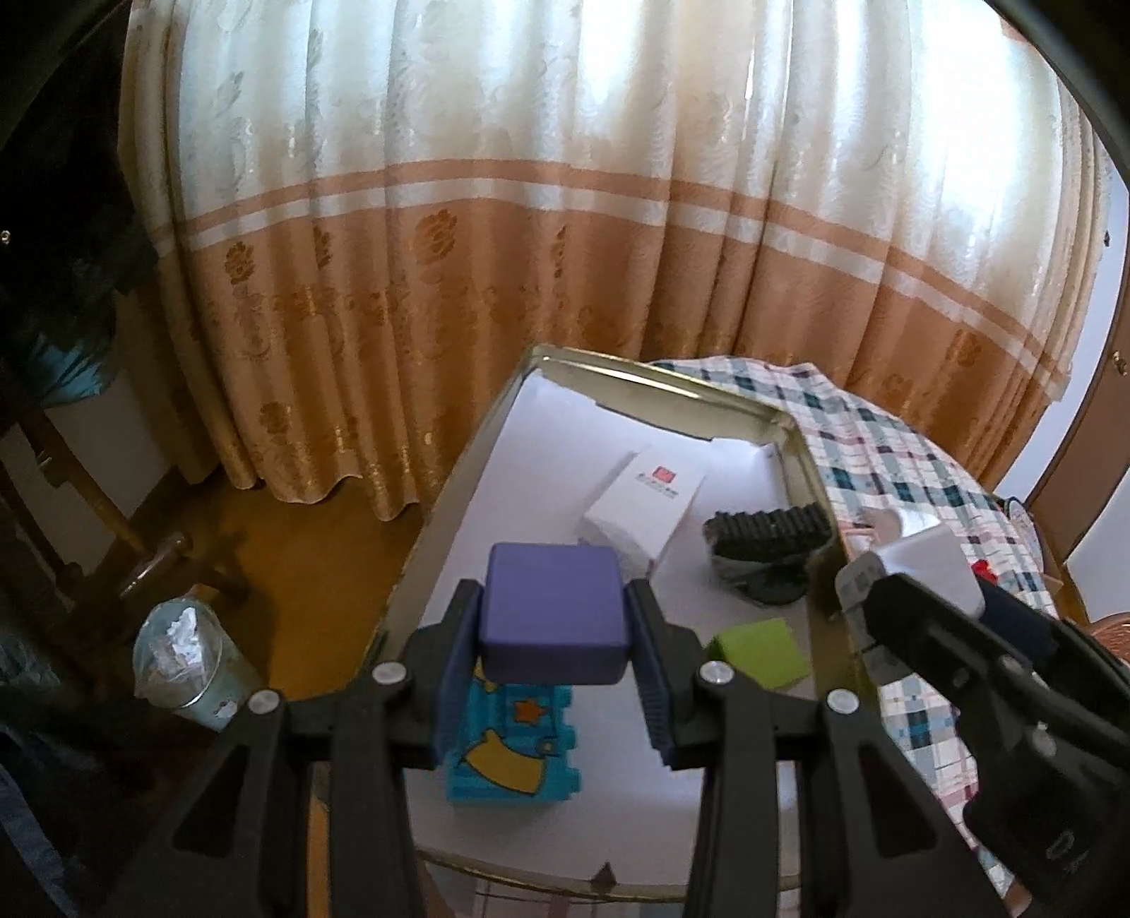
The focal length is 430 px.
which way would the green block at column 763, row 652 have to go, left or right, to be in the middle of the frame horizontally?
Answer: left
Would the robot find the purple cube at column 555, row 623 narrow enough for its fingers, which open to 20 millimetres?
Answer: no
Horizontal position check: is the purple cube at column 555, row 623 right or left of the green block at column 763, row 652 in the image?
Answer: left
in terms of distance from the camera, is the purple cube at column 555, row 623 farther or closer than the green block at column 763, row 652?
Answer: closer
